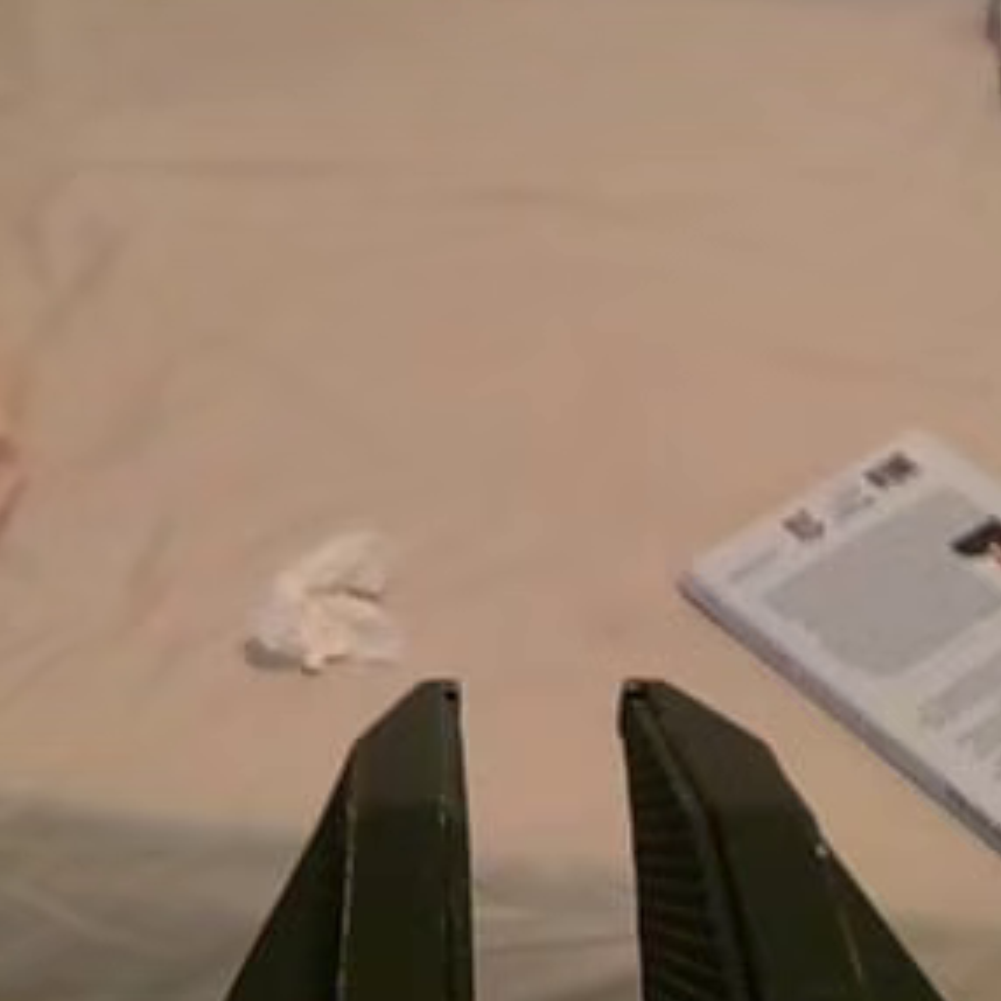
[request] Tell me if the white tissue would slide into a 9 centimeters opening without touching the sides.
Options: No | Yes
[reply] Yes
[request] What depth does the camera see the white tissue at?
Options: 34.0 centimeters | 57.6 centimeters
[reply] 57.6 centimeters
